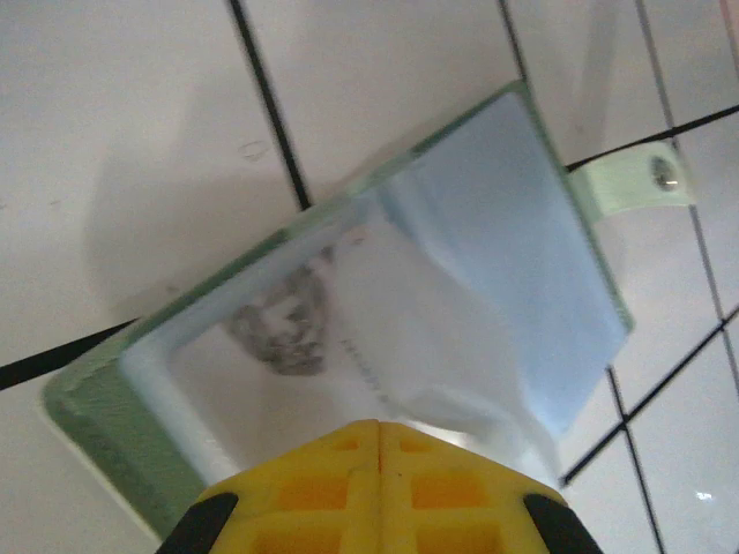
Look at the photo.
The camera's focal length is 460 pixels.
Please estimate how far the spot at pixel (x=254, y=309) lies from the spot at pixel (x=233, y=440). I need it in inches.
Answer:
1.1
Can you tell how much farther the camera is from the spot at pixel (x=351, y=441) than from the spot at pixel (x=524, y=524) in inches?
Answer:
0.9
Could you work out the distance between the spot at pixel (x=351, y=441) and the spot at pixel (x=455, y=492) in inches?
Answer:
0.8
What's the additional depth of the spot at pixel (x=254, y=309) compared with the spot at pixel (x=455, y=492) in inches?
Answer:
1.0
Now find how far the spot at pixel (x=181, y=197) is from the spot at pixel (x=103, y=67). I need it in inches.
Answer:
1.2
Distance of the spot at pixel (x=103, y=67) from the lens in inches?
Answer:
3.6
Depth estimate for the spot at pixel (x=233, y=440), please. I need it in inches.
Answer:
3.8
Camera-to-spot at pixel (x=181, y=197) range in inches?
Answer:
3.9
